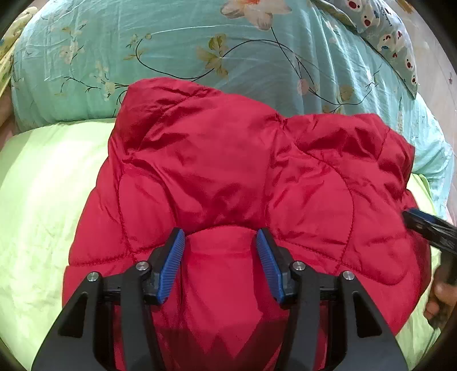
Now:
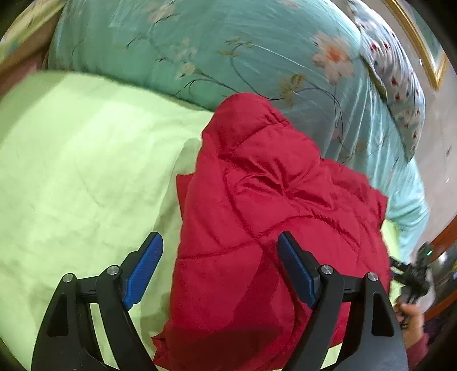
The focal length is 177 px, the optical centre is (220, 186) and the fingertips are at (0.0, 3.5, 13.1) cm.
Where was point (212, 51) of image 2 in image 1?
[119, 61]
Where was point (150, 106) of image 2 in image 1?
[90, 135]
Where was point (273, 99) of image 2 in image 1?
[200, 76]
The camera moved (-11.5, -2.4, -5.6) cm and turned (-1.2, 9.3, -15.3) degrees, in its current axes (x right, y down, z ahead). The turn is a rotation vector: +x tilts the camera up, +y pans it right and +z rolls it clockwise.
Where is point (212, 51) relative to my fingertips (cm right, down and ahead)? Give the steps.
Same point in image 1: (119, 61)
Lens distortion: too large to triangulate
Estimated depth: about 22.0 cm
Right of the camera: about -1.3 cm
Down from the camera: about -21.5 cm
Offset = (right, down, depth) - fingertips = (-1.3, -21.5, 22.0) - (0.0, 3.5, 13.1) = (-1.3, -25.0, 8.9) cm
Between the fingers? no
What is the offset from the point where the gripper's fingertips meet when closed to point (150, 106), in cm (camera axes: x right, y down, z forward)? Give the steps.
Same point in image 1: (90, 135)
Lens distortion: too large to triangulate
Estimated depth: about 25.3 cm
Right of the camera: about -11.4 cm
Down from the camera: about -13.1 cm
Offset = (right, down, depth) - fingertips = (-11.4, -13.1, 25.3) - (0.0, 3.5, 13.1) = (-11.4, -16.6, 12.2) cm
Between the fingers? no
